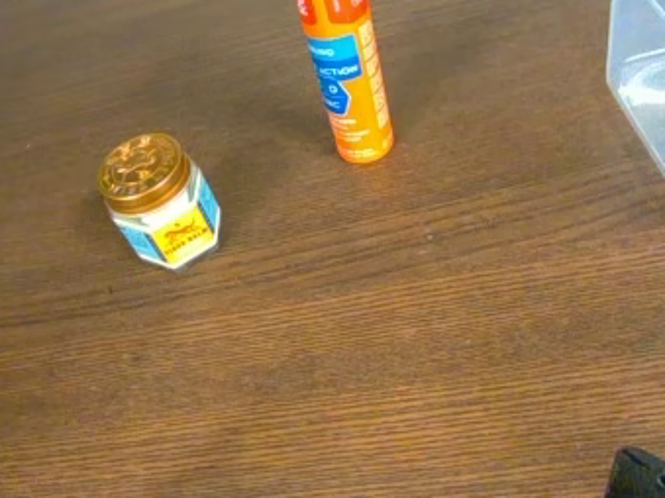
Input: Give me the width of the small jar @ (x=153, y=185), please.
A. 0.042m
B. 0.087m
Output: A
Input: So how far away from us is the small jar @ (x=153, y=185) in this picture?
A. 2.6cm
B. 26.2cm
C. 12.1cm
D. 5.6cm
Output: B
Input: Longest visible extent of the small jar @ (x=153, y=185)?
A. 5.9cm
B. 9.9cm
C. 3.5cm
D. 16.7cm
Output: A
